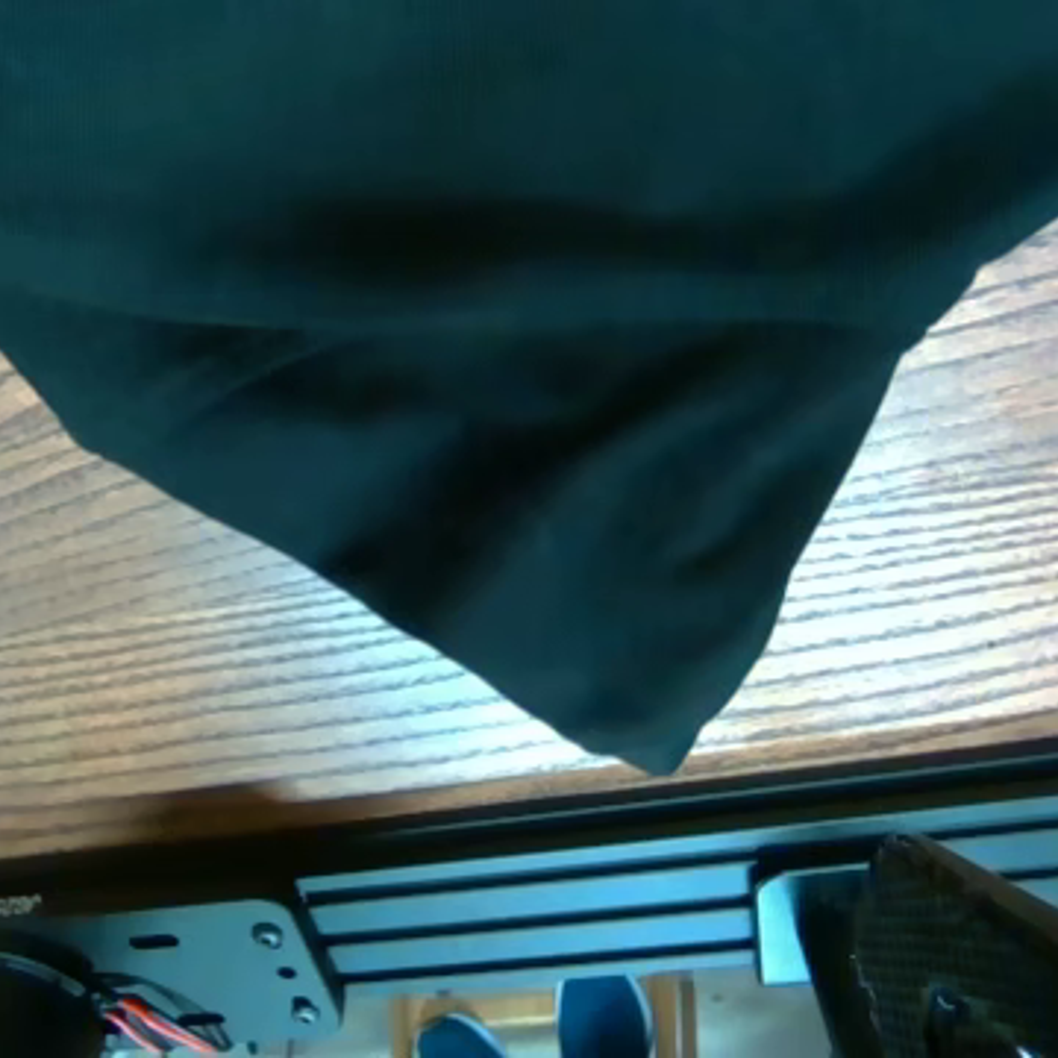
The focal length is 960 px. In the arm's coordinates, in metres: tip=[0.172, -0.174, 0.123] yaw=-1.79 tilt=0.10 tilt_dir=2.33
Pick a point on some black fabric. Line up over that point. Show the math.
Black fabric: at (465, 277)
Where the gripper would land: (449, 376)
Gap right in the picture ≈ 0.002 m
Gap up in the picture ≈ 0.022 m
Picture right, in the arm's axes = (cos(yaw), sin(yaw)) = (cos(-1.79), sin(-1.79)) = (-0.217, -0.976)
Picture up, in the arm's axes = (-sin(yaw), cos(yaw)) = (0.976, -0.217)
Move = gap right × picture right + gap up × picture up = 0.002 × (-0.217, -0.976) + 0.022 × (0.976, -0.217) = (0.021, -0.007) m
Goal = tip + move = (0.172, -0.174) + (0.021, -0.007) = (0.193, -0.181) m
Distance to move = √(0.021² + (-0.007)²) = 0.022 m
Lined up before the move (within 0.02 m)? 0.022 ≥ 0.02, so no
